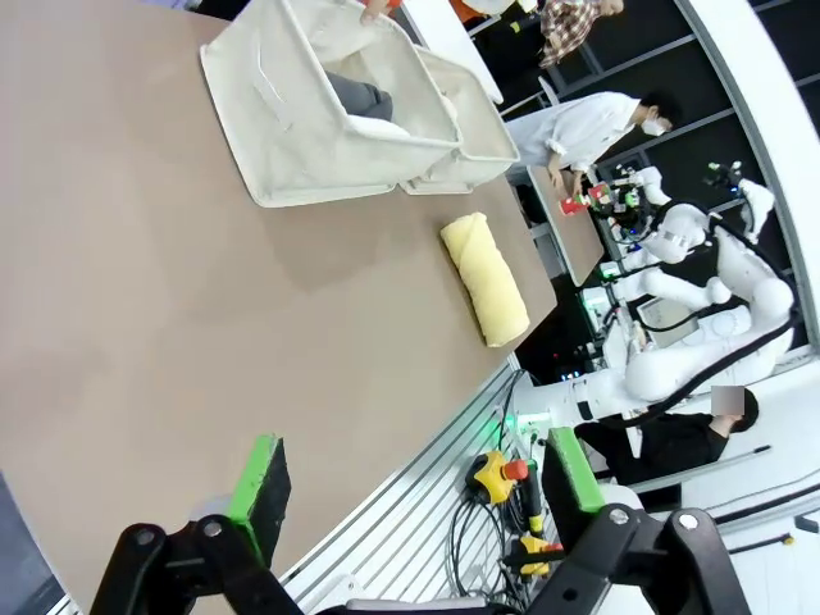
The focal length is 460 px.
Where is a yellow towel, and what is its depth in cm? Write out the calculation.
Pixel: (500, 306)
Edges: (461, 218), (512, 339)
Size in pixels = √((512 - 461)² + (339 - 218)²) = 131 px
Real size ≈ 20.8 cm
Distance from the camera = focal length × real size / size in pixels = 460 × 20.8 / 131 = 73.0 cm
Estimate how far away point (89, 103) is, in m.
0.31
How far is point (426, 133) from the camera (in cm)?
61.9
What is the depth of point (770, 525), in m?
2.11
